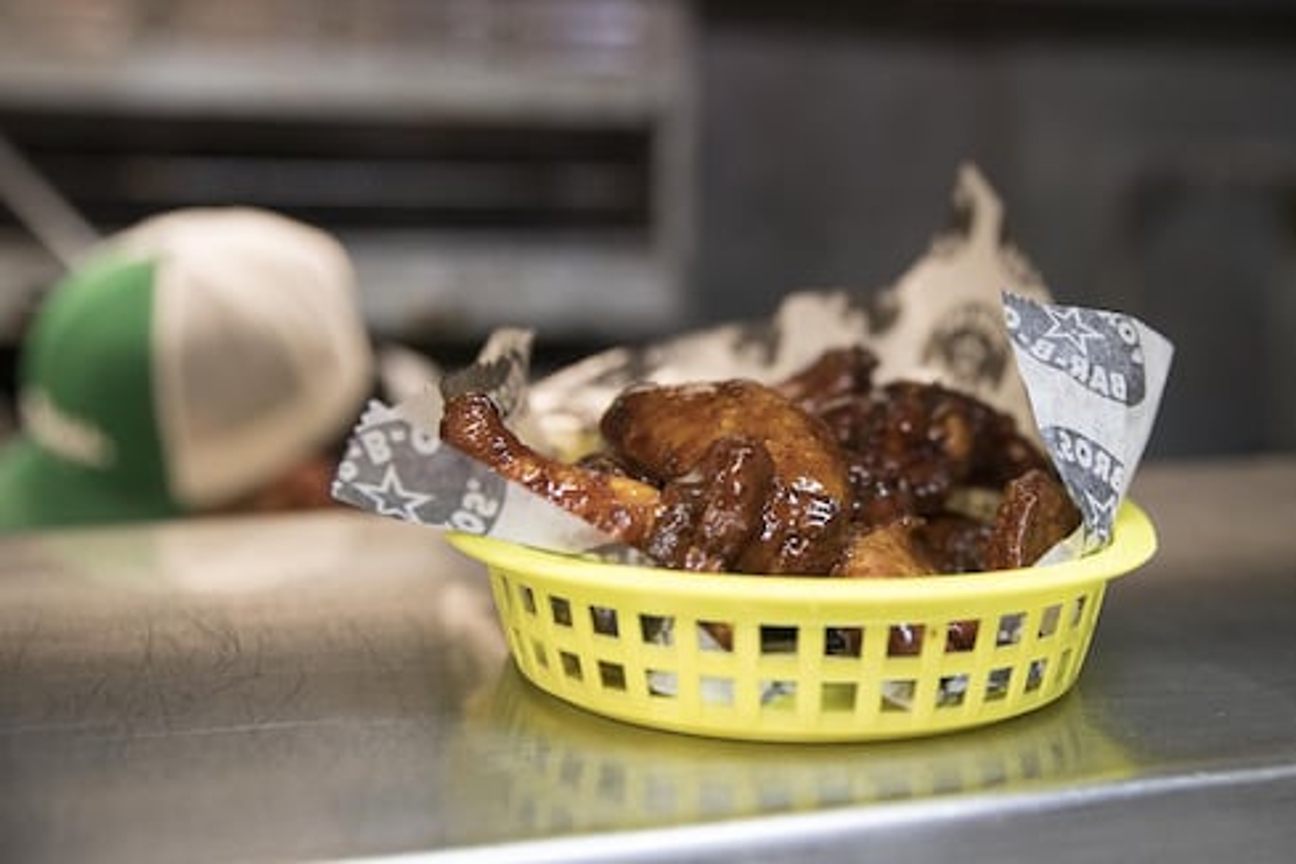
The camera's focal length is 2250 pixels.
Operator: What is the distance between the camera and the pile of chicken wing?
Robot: 716 millimeters or so.
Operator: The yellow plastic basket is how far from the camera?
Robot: Somewhere near 713 millimeters.
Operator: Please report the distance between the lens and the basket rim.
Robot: Around 645 millimeters.
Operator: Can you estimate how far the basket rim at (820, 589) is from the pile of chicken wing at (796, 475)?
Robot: Best guess: 76 millimeters.
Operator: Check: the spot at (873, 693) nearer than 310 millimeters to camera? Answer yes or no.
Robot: no
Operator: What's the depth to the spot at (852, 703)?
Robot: The camera is 681 millimeters from the spot at (852, 703).
